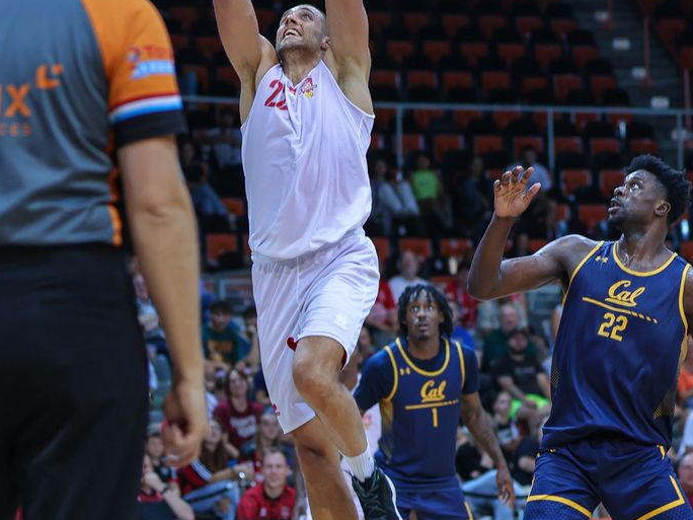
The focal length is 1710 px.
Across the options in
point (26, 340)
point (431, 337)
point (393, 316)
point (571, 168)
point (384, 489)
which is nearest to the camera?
point (26, 340)

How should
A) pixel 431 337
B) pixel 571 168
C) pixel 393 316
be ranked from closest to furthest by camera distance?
pixel 431 337, pixel 393 316, pixel 571 168

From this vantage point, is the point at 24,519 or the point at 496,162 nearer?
the point at 24,519

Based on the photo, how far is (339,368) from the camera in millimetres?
7074

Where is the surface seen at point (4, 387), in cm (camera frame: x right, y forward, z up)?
(-71, 352, -26)

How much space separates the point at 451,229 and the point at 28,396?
1890 centimetres

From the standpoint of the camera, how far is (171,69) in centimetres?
373

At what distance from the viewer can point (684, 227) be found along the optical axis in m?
24.0

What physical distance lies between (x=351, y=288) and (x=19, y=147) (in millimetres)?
3688

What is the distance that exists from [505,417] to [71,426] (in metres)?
14.1

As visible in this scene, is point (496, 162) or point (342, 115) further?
point (496, 162)

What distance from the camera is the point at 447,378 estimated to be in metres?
11.2

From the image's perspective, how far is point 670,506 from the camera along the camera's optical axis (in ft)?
23.1

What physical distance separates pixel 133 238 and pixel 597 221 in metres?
19.8

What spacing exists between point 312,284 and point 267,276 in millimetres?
268

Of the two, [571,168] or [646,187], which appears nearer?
[646,187]

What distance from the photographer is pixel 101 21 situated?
368cm

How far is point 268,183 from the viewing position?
740 centimetres

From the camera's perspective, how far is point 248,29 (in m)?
7.61

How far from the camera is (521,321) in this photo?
62.9 ft

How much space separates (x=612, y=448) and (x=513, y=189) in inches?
46.5

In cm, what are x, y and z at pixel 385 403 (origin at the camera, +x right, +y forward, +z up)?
(26, 1135, -96)

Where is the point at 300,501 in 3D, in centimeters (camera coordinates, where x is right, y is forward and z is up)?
(-35, 1287, -182)
